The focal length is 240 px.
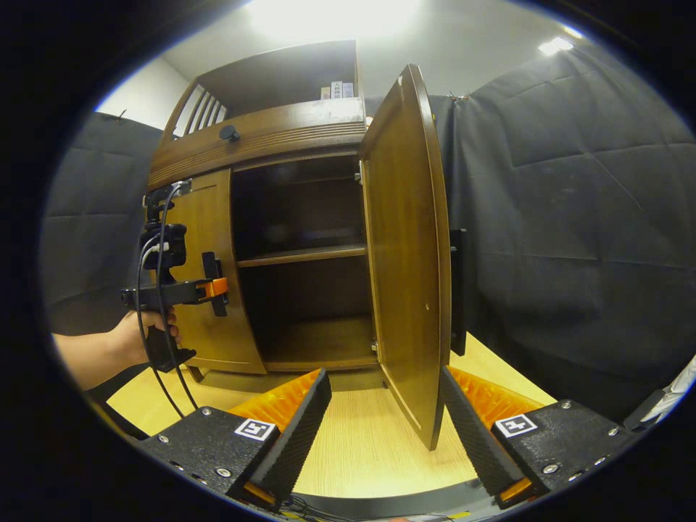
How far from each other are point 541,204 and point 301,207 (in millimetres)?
826

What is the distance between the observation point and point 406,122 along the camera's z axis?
6.95 inches

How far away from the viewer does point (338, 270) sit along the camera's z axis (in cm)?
80.9

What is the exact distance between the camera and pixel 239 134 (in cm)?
39.0

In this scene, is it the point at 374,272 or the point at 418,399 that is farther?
the point at 374,272

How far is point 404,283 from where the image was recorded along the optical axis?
0.248 meters

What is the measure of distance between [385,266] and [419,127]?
0.746 feet

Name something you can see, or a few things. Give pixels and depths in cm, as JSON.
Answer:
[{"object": "shoe cabinet", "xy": [266, 145], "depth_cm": 39.8}]

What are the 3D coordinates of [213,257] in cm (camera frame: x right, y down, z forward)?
(-25.7, -1.0, 39.0)

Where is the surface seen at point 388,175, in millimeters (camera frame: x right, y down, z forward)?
(46, -117, 260)

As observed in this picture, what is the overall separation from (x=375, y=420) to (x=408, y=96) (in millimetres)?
579

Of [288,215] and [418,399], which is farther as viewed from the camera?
[288,215]

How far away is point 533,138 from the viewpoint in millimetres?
527

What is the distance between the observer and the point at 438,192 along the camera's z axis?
0.152 metres

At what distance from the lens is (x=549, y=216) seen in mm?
535

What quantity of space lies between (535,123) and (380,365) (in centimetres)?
102.8

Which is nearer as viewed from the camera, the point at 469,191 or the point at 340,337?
the point at 340,337

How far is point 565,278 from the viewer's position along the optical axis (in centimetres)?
48.3
